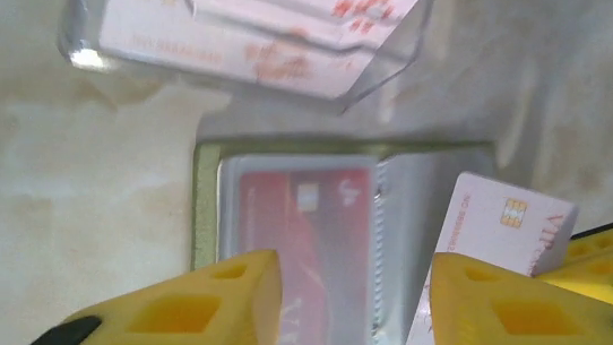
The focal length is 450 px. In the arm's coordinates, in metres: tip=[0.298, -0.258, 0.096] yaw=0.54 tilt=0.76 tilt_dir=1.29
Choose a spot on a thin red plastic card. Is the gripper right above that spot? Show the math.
Thin red plastic card: pixel (301, 233)
Where the gripper would land: (231, 213)
Gap right in the picture ≈ 0.026 m
Gap up in the picture ≈ -0.010 m
Picture right, in the arm's axes = (cos(yaw), sin(yaw)) = (cos(0.54), sin(0.54)) = (0.858, 0.514)
Picture up, in the arm's axes = (-sin(yaw), cos(yaw)) = (-0.514, 0.858)
Move = gap right × picture right + gap up × picture up = 0.026 × (0.858, 0.514) + (-0.010) × (-0.514, 0.858) = (0.027, 0.005) m
New position = tip + move = (0.298, -0.258) + (0.027, 0.005) = (0.325, -0.253) m
Length of the move = √(0.027² + 0.005²) = 0.027 m
Lined up (within 0.02 m)? 0.027 ≥ 0.02, so no
